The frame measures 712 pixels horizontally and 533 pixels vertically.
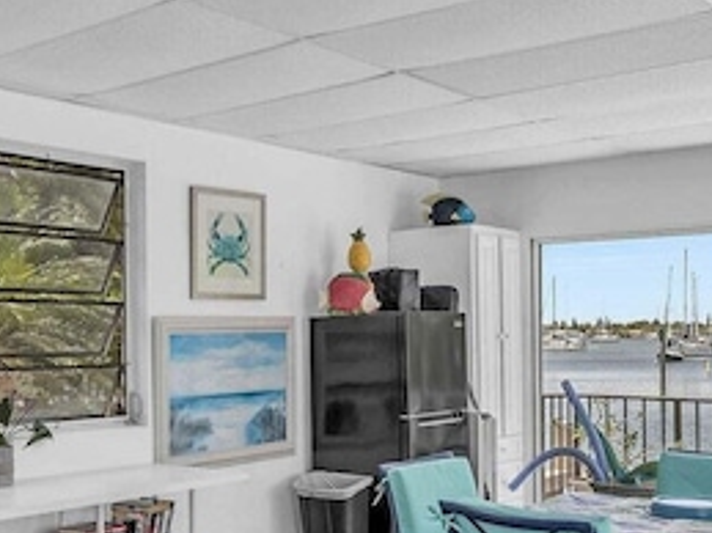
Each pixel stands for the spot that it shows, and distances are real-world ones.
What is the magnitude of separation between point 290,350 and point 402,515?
1.86 meters

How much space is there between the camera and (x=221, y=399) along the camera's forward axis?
5.33 metres

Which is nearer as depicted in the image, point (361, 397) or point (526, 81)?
point (526, 81)

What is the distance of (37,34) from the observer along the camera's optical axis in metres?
3.56

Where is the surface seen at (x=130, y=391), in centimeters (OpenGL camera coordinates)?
(-111, -61, -491)

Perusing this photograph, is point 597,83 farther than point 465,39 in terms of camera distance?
Yes

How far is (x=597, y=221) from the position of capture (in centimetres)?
654

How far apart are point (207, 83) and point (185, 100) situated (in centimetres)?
32

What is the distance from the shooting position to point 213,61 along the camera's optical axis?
157 inches

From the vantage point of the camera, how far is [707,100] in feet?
16.2

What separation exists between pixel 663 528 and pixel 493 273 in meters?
2.95

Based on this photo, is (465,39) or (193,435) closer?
(465,39)

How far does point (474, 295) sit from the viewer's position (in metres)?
6.31

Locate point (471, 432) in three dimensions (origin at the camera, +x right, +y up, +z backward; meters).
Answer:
(0.67, -0.99, -6.14)

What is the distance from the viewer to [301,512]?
5702 millimetres

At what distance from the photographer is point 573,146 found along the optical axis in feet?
19.8

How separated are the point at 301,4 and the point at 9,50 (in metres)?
1.18

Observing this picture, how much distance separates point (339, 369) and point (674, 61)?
251 centimetres

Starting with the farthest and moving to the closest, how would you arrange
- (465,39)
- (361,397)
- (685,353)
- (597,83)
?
1. (685,353)
2. (361,397)
3. (597,83)
4. (465,39)

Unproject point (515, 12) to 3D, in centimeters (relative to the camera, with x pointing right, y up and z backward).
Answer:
(52, 83, -352)

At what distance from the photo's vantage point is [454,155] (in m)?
6.21

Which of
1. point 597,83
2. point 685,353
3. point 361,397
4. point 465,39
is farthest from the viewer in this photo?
point 685,353

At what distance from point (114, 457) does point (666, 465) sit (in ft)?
8.28
